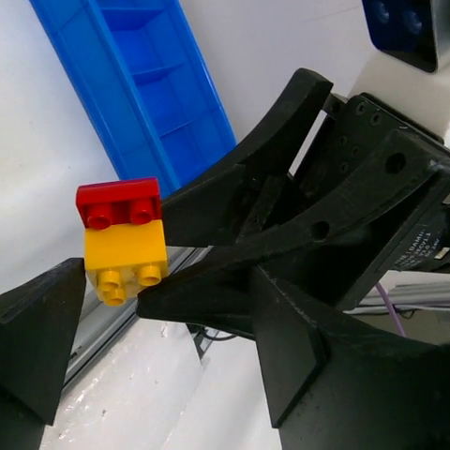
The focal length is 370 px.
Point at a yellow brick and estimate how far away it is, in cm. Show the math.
Location: (126, 255)
Opposite edges: (85, 268), (166, 259)
Size in pixels = √((166 - 85)² + (268 - 259)²) = 81 px
Physical size ≈ 3.1 cm
Distance from the camera = focal length × physical size / size in pixels = 370 × 3.1 / 81 = 14.2 cm
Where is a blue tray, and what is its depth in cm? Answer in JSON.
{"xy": [172, 98], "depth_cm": 59.7}
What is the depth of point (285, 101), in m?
0.176
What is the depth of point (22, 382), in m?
0.094
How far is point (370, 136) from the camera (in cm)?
15.0
